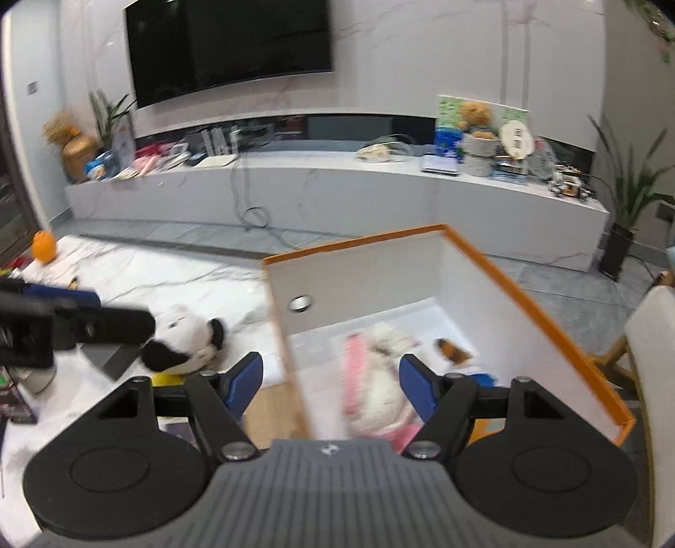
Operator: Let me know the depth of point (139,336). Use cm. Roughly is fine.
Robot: 22 cm.
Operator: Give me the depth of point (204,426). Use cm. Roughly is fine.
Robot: 6 cm.
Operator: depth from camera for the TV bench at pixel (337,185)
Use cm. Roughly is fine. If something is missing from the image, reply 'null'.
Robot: 122 cm.
